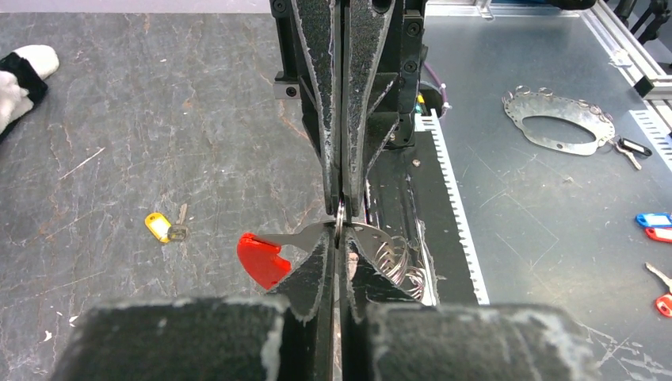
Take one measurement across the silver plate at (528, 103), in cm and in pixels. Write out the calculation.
Physical span ≈ 16.9 cm
Edges: (504, 105), (610, 138)
Span in pixels = √((610 − 504)² + (138 − 105)²) = 111 px
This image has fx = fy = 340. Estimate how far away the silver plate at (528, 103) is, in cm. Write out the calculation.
Depth = focal length × physical span / span in pixels = 340 × 16.9 / 111 = 51.8 cm
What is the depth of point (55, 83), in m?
0.553
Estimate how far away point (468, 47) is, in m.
0.654
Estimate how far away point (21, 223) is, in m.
0.420
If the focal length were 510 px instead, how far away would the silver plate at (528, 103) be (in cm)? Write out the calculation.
Depth = focal length × physical span / span in pixels = 510 × 16.9 / 111 = 77.6 cm
